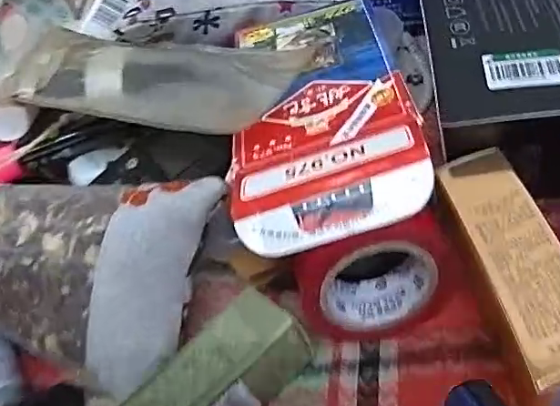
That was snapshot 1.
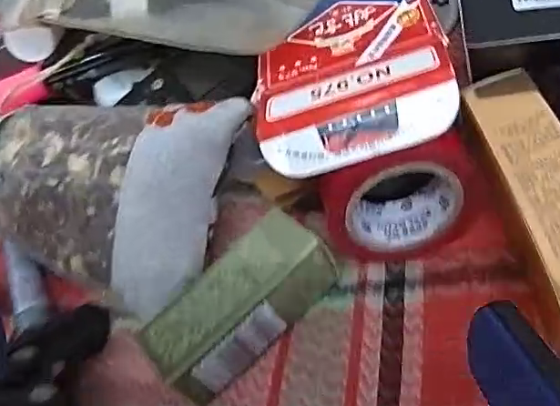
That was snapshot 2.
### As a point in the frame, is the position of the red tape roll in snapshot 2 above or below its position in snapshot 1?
above

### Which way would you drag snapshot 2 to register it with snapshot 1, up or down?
down

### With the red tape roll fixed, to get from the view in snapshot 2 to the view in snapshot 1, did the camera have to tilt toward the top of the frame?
yes

